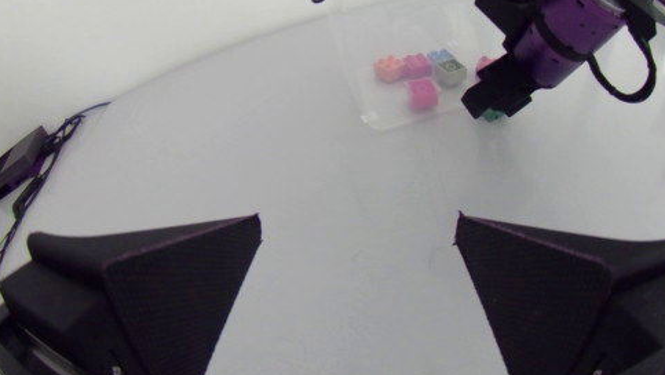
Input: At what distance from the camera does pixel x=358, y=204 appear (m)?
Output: Roughly 0.287 metres.
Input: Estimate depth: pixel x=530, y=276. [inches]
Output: It's 2.4 inches away.
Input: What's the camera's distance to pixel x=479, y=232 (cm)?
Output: 8.8 centimetres, roughly.
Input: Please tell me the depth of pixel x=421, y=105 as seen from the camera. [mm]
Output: Somewhere near 328 millimetres.
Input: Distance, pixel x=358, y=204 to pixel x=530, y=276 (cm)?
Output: Just about 22.7 centimetres.
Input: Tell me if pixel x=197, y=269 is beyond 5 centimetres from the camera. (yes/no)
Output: Yes.
